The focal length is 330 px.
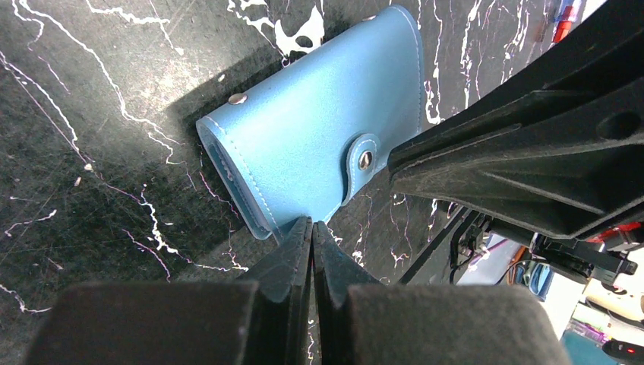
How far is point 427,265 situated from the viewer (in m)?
0.363

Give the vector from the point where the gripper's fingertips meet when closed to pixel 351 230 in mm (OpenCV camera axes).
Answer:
(27, 13, 77)

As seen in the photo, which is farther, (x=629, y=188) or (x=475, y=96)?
(x=475, y=96)

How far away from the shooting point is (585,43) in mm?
108

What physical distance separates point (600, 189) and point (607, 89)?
0.121 feet

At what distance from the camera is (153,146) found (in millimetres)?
115

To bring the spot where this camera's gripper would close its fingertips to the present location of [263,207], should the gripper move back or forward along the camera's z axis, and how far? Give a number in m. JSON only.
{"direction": "back", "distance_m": 0.021}

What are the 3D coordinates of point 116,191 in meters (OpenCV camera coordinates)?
(-0.068, 0.002, 0.112)

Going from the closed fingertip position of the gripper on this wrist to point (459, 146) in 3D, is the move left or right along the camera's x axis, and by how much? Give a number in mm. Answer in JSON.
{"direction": "right", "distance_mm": 59}

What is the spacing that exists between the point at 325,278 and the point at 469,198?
3.72 inches

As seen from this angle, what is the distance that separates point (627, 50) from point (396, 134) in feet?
0.293

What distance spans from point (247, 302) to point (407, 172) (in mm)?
115

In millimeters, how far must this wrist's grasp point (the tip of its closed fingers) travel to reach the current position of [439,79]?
160

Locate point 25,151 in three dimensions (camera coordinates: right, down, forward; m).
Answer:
(-0.082, -0.010, 0.091)

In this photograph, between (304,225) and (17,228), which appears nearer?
(17,228)

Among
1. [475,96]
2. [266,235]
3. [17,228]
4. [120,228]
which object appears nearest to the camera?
[17,228]

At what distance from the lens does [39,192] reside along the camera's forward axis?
9.7 centimetres

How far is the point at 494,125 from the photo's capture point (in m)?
0.129

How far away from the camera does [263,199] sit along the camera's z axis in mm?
128

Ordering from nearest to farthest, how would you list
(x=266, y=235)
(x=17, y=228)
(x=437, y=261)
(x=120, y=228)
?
(x=17, y=228) < (x=120, y=228) < (x=266, y=235) < (x=437, y=261)

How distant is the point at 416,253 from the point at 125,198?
277mm

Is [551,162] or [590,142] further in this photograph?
[551,162]

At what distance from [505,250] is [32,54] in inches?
29.44

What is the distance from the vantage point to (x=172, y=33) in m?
0.107

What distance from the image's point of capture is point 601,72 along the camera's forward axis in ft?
0.352

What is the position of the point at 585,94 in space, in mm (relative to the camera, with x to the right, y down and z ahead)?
(94, -32, 113)

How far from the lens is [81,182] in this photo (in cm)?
10.3
